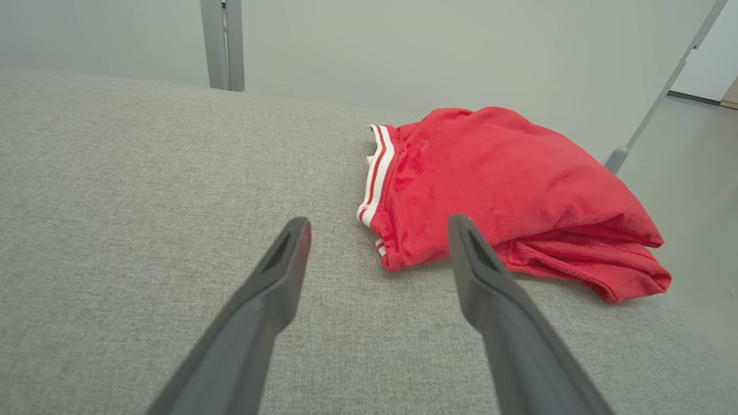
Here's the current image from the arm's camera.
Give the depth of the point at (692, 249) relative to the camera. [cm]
116.1 centimeters.
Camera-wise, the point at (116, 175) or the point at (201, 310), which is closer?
The point at (201, 310).
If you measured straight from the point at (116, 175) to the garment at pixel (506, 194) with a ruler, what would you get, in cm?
28.6 centimeters.
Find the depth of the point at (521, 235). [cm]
24.1 centimeters.
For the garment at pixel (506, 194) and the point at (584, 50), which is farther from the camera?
The point at (584, 50).
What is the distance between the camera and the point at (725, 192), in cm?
153.4 centimeters.
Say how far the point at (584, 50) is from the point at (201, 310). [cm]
86.7 centimeters.
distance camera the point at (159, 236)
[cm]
21.7 centimeters.
